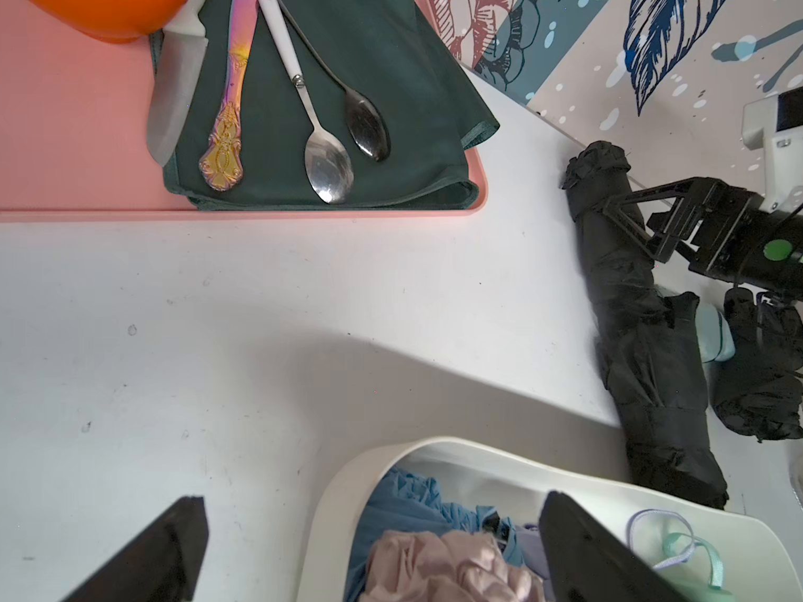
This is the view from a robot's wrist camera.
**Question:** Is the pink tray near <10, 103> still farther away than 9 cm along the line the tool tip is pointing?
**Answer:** Yes.

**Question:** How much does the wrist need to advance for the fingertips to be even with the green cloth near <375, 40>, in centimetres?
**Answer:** 31.5 cm.

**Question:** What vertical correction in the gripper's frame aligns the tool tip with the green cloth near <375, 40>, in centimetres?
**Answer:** Up 14.5 cm.

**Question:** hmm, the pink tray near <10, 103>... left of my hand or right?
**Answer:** Left.

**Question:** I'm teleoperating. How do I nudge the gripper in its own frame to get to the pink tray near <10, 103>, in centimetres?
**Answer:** Left 19.9 cm, up 9.5 cm, forward 15.7 cm.

